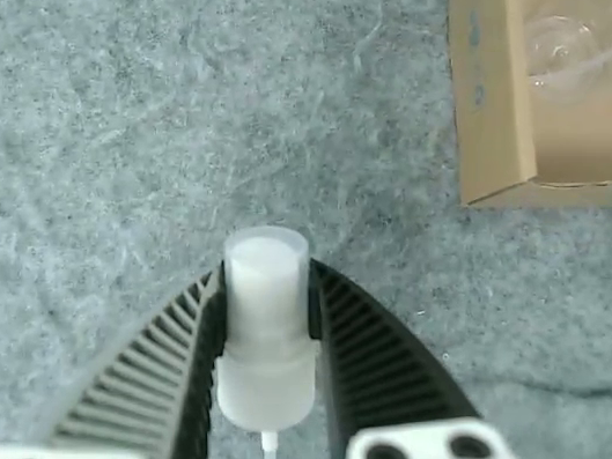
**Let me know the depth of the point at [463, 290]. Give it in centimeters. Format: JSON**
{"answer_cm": 21.1}

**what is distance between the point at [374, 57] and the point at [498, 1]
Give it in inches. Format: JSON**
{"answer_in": 2.3}

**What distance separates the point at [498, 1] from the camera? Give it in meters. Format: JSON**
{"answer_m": 0.181}

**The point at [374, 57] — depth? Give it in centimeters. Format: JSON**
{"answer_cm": 22.7}

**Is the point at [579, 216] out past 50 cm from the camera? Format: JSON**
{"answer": false}

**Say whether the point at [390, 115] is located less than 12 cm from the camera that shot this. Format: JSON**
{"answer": false}

